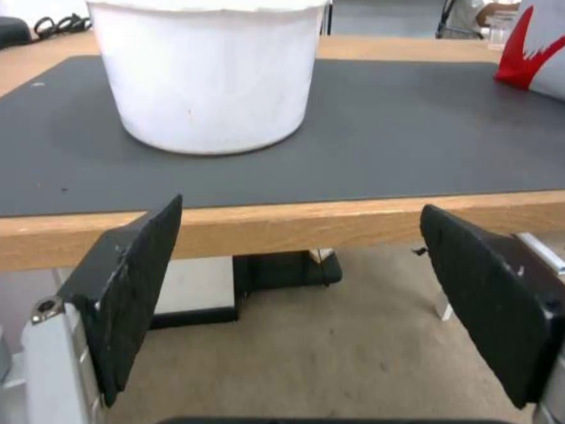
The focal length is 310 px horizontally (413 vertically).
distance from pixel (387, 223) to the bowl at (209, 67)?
160mm
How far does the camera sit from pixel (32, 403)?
61mm
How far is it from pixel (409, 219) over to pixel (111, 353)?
215mm
